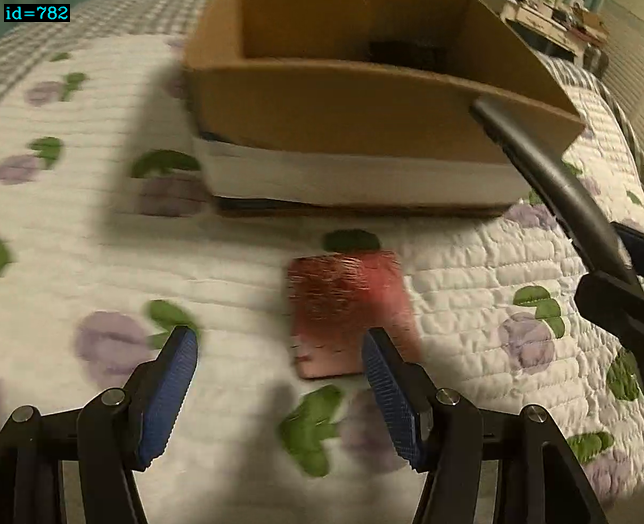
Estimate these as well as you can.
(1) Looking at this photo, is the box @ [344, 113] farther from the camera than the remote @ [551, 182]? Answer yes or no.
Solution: Yes
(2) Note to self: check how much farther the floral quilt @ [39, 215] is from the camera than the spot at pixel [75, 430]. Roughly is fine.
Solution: 10 cm
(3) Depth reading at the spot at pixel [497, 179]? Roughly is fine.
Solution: 18 cm
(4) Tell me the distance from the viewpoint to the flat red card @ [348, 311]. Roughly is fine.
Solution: 18 cm
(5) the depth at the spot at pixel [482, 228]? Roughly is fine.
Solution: 21 cm
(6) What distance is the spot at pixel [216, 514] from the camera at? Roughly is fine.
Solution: 11 cm
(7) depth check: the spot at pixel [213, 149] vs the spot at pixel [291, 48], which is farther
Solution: The spot at pixel [291, 48]
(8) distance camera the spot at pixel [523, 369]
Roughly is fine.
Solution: 17 cm
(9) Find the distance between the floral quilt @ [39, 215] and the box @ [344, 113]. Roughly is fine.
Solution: 20 cm
